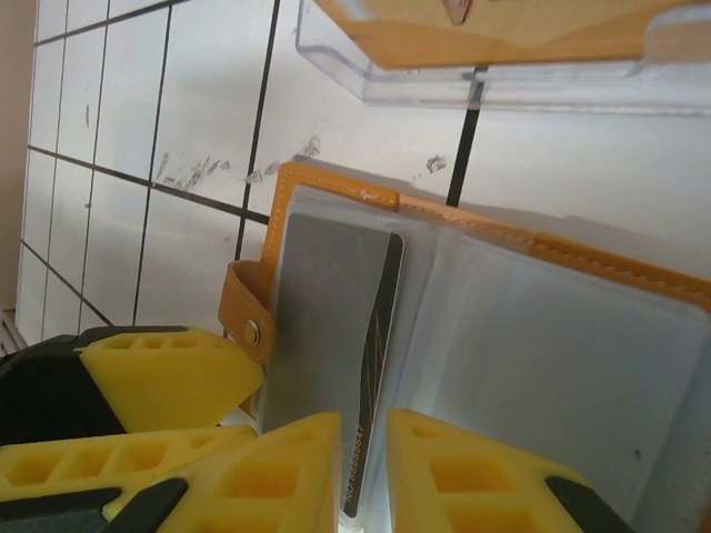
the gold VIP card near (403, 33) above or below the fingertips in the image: Above
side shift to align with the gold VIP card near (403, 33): Right 0.4 in
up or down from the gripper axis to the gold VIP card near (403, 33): Up
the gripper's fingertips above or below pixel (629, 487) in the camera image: Above
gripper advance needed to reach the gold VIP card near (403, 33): 2.3 in
